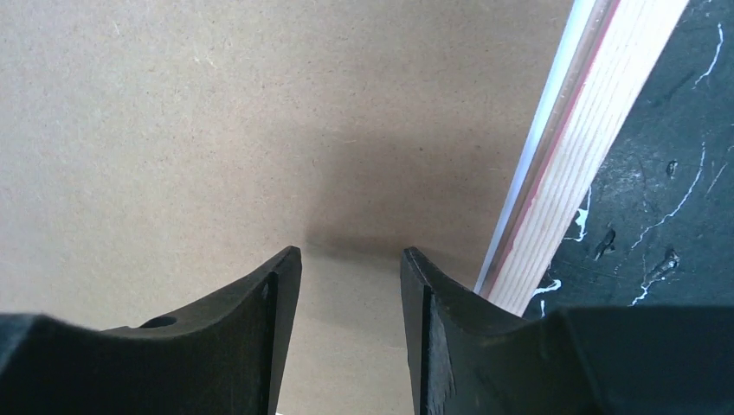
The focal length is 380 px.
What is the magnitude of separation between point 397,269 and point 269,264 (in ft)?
0.195

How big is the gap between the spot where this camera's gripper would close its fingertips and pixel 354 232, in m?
0.011

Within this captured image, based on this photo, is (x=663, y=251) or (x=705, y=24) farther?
(x=663, y=251)

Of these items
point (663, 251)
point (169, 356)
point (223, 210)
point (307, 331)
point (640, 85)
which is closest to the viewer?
point (169, 356)

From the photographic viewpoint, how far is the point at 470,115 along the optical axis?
122 mm

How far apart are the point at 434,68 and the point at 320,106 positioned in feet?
0.137

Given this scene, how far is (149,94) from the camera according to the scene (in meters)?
0.145

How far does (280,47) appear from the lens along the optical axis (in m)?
0.127

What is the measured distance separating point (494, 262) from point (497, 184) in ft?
0.108

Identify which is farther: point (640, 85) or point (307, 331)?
point (307, 331)

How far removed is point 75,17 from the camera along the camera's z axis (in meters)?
0.139

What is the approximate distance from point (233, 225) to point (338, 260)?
49mm

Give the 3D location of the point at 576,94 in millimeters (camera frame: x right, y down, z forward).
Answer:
(63, -35, 111)

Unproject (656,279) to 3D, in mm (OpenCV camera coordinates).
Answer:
(109, 26, 140)

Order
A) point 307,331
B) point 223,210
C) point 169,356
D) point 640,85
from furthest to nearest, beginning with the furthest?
point 307,331 > point 223,210 > point 640,85 > point 169,356

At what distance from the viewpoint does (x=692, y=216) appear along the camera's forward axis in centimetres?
12.6

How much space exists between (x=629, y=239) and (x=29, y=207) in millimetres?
274

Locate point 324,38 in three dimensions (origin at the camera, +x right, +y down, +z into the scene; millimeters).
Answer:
(-14, -57, 122)

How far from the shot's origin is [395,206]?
0.145m

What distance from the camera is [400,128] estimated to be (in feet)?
0.427

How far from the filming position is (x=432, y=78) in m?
0.120

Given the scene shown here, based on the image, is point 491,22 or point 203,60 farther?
point 203,60

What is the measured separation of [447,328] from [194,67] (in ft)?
0.418

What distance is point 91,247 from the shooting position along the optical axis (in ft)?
0.632

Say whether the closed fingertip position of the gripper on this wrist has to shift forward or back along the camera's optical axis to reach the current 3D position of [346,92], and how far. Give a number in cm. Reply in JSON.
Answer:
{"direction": "back", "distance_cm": 2.0}

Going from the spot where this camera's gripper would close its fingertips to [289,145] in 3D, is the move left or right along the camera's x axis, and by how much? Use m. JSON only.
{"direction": "left", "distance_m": 0.022}

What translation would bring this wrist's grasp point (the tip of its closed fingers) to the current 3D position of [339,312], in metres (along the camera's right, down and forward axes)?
(-0.005, 0.031, 0.029)
